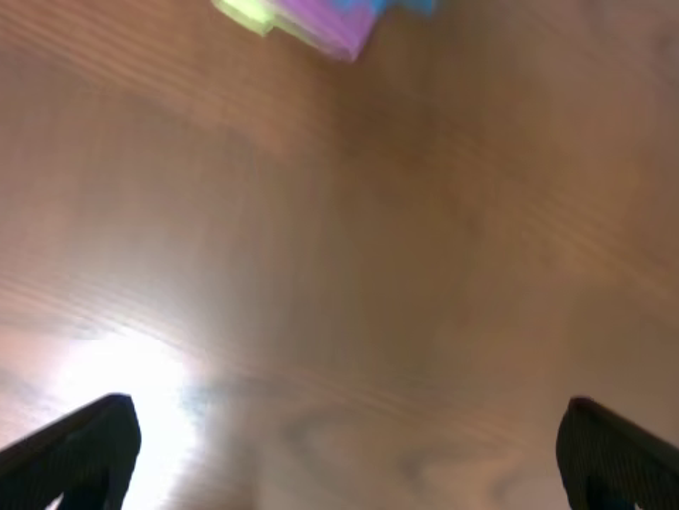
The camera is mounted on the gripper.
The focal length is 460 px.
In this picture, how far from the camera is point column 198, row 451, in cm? 38.0
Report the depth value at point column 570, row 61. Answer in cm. 42.6
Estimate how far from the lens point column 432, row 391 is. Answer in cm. 41.8
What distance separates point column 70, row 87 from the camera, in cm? 34.4
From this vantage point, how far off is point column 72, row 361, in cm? 35.6
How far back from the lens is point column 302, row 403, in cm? 39.5
